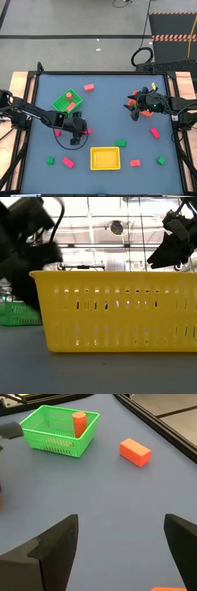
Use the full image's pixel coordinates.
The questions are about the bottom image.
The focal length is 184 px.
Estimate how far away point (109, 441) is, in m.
0.428
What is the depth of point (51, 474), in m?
0.359
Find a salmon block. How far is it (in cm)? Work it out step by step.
Location: (135, 451)
Endpoints: (119, 443), (149, 461)
Size in the image = sqrt((149 - 119)^2 + (461 - 443)^2) = 35 px
True size ≈ 6.9 cm
Distance from the camera = focal length * true size / size in the image = 184 * 6.9 / 35 = 36.3 cm
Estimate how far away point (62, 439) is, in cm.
35.8
